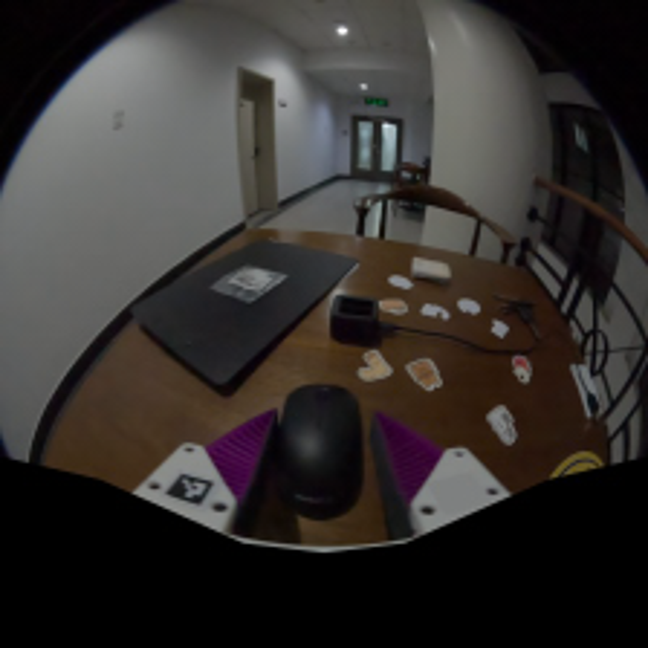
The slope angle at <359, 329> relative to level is 82°.
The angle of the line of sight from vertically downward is 51°.
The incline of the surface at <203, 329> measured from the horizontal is 4°.
